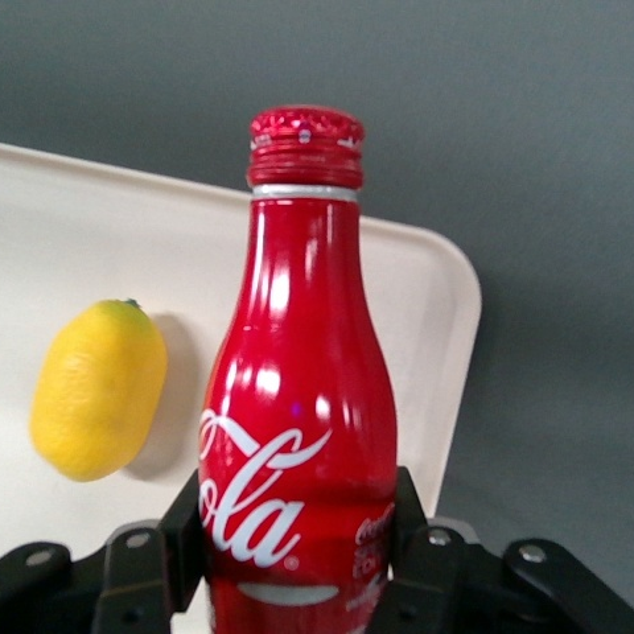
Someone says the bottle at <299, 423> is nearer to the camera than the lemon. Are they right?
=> Yes
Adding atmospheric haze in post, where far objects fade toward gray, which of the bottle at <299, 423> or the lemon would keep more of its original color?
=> The bottle
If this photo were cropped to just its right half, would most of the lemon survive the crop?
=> No
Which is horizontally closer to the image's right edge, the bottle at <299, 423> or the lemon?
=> The bottle
